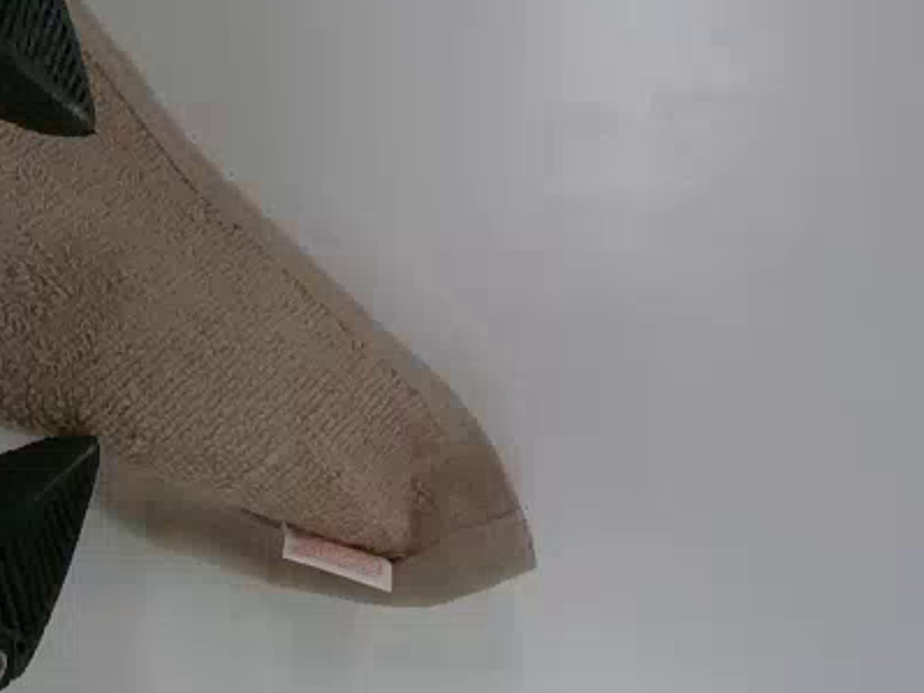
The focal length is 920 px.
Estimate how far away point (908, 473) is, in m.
0.335
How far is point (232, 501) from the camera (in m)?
0.229
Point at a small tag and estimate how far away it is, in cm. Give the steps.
Position in the image: (325, 555)
Edges: (286, 542), (390, 576)
Apparent size = sqrt((390 - 286)^2 + (576 - 542)^2) = 109 px
Real size: about 3.0 cm
Depth = focal length * real size / apparent size = 920 * 3.0 / 109 = 25.3 cm
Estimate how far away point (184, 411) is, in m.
0.226
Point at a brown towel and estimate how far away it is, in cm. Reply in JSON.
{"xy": [47, 286], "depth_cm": 22.1}
